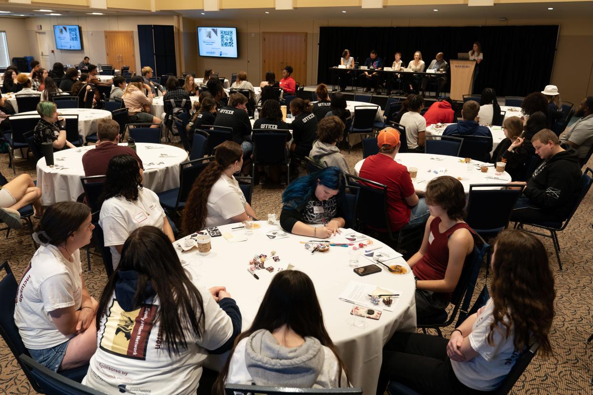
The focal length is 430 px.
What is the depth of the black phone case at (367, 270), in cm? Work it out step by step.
Endpoints: (355, 273), (380, 267)
Physical size ≈ 15.6 cm
Size in pixels = √((380 - 355)² + (273 - 267)²) = 26 px
Depth = focal length · physical size / size in pixels = 430 · 15.6 / 26 = 258.0 cm
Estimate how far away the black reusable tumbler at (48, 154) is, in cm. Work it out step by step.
Endpoints: (47, 142), (48, 166)
Physical size ≈ 26.7 cm
Size in pixels = √((48 - 47)² + (166 - 142)²) = 24 px
Depth = focal length · physical size / size in pixels = 430 · 26.7 / 24 = 478.4 cm
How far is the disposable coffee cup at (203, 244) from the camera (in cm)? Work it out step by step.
Endpoints: (203, 234), (203, 254)
Physical size ≈ 12.6 cm
Size in pixels = 254 - 234 = 20 px
Depth = focal length · physical size / size in pixels = 430 · 12.6 / 20 = 270.9 cm
